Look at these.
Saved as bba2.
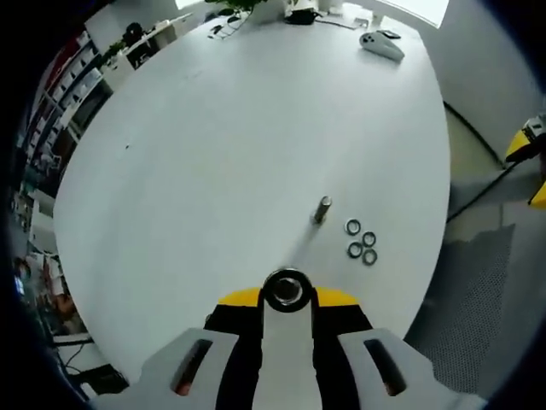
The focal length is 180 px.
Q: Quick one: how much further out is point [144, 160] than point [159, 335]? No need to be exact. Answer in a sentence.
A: In this image, point [144, 160] is behind point [159, 335] by roughly 0.08 m.
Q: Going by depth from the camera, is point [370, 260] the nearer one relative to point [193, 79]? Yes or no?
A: Yes
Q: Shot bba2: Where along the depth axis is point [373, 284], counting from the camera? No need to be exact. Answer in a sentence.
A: Point [373, 284] has a depth from the camera of 0.18 m.
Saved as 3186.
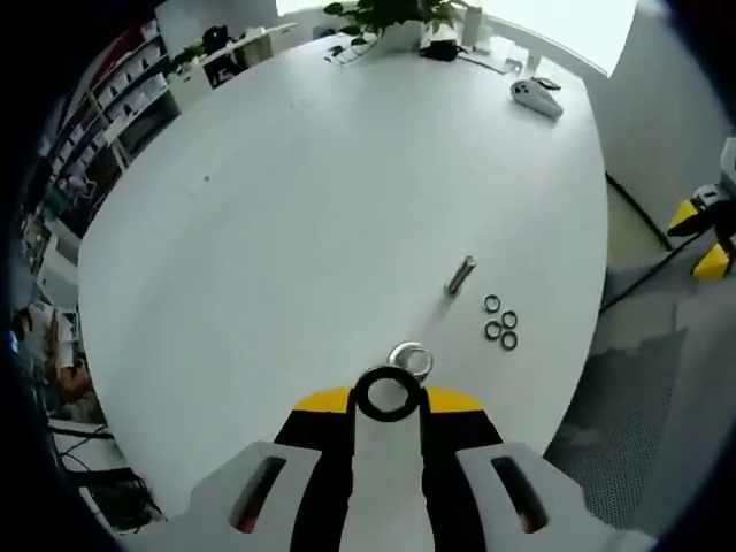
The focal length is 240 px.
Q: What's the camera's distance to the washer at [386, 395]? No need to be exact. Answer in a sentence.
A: The camera sees the washer at [386, 395] at a depth of 0.19 m.
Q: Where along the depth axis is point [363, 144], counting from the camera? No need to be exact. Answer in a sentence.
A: Measured from the camera, point [363, 144] is 0.31 m away.
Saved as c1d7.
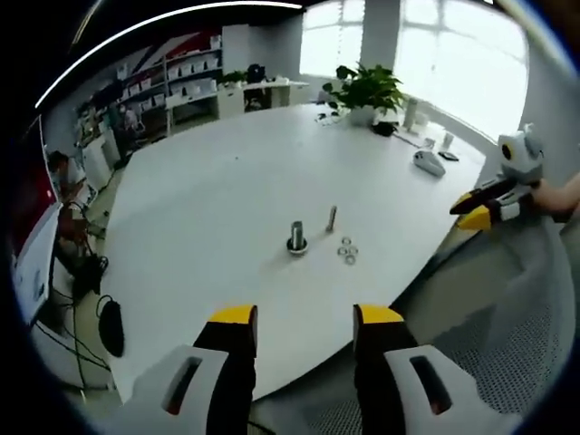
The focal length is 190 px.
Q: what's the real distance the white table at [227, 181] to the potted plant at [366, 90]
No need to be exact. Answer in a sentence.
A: The straight-line distance between the white table at [227, 181] and the potted plant at [366, 90] is 0.79 m.
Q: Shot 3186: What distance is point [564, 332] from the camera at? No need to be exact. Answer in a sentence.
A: Relative to the camera, point [564, 332] sits at a depth of 0.21 m.
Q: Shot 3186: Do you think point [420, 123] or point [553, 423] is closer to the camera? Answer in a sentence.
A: Comparing how far point [420, 123] and point [553, 423] are from the camera, the nearer is point [553, 423].
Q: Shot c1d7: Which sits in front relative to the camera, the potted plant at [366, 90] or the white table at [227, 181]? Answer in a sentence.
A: Measured from the camera, the closer of the potted plant at [366, 90] and the white table at [227, 181] is the white table.
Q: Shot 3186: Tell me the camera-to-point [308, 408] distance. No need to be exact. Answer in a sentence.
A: The range from the camera to point [308, 408] is 0.08 m.
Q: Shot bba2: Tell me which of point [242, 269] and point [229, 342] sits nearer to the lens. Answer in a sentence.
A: Of point [242, 269] and point [229, 342], the camera is closer to point [229, 342].
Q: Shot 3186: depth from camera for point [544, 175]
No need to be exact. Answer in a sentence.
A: The range from the camera to point [544, 175] is 0.29 m.
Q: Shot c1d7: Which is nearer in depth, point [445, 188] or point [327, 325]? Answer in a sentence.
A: Of point [445, 188] and point [327, 325], the lower depth value goes to point [327, 325].
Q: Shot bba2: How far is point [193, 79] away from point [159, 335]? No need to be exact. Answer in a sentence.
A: The distance separating point [193, 79] and point [159, 335] is roughly 0.51 m.
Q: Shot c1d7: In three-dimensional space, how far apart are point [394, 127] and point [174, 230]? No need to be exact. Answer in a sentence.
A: Measured point to point, point [394, 127] and point [174, 230] are 1.01 m apart.
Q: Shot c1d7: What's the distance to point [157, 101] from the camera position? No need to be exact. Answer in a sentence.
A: The depth of point [157, 101] is 2.97 m.
